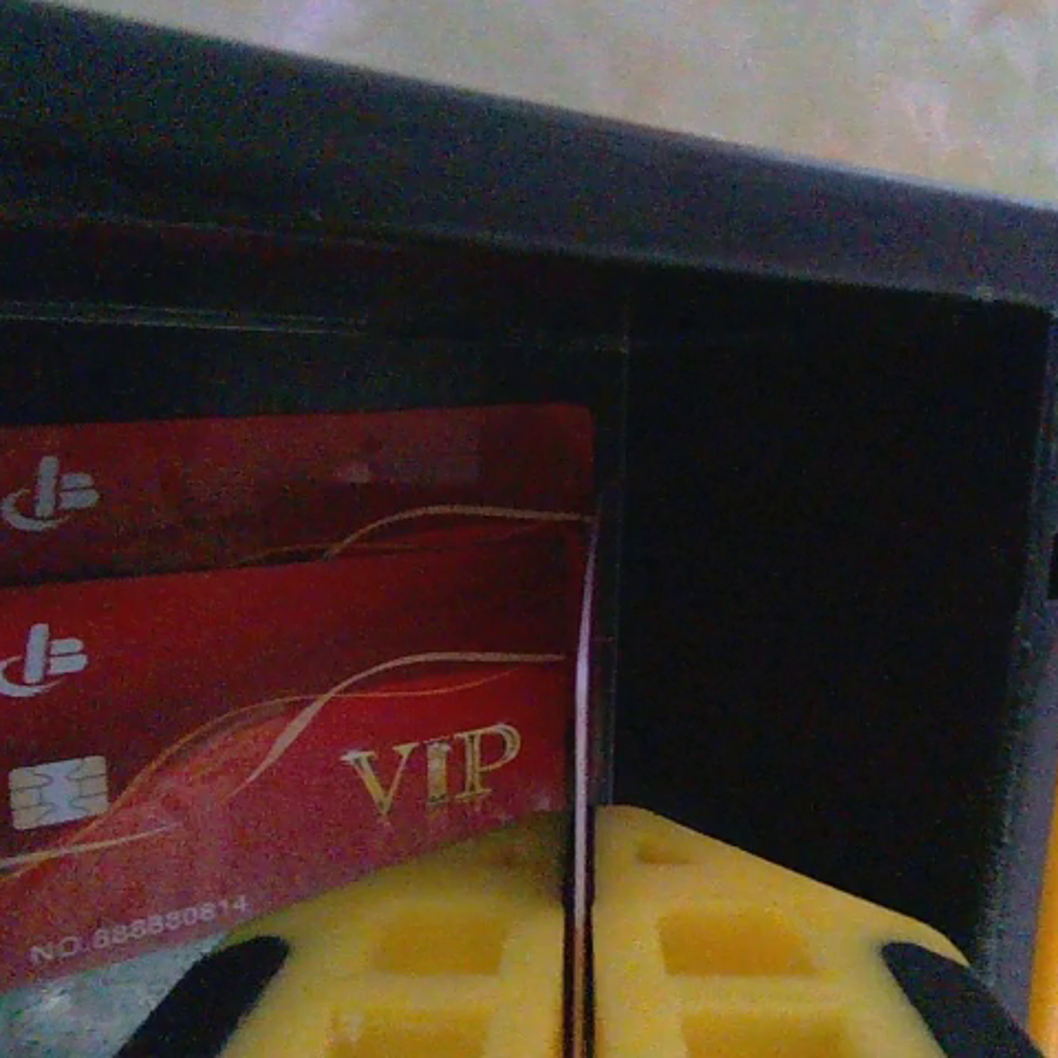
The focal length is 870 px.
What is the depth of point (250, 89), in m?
0.04
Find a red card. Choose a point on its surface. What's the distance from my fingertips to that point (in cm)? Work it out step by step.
Where the fingertips would meet: at (580, 799), depth ≈ 9.5 cm
Red card: at (197, 494), depth ≈ 11.5 cm
Ahead = object depth − fingertip depth = 11.5 − 9.5 = 2.0 cm
Right of the fingertips ≈ -5.1 cm
Down from the fingertips ≈ -3.4 cm
Total distance = √(ahead² + right² + down²) = √(2.0² + (-5.1)² + (-3.4)²) = 6.4 cm
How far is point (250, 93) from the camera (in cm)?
4.5
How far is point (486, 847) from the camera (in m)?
0.08
